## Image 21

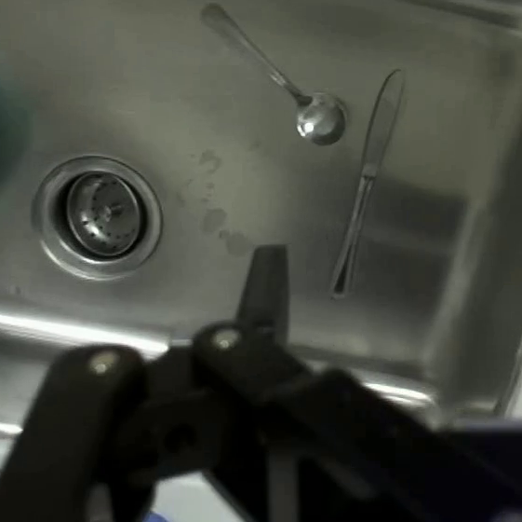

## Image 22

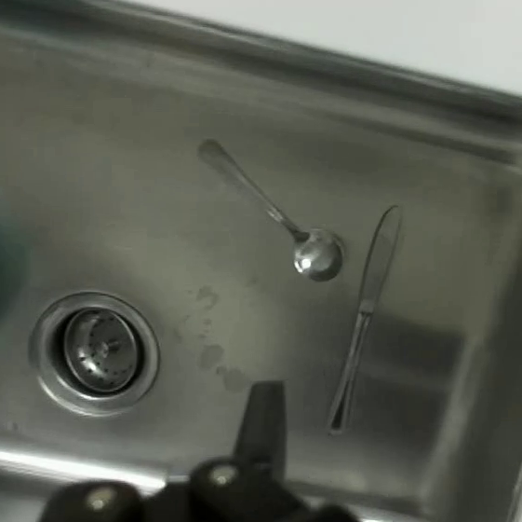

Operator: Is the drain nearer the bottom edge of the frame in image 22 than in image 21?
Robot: yes
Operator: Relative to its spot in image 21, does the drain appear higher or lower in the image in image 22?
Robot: lower
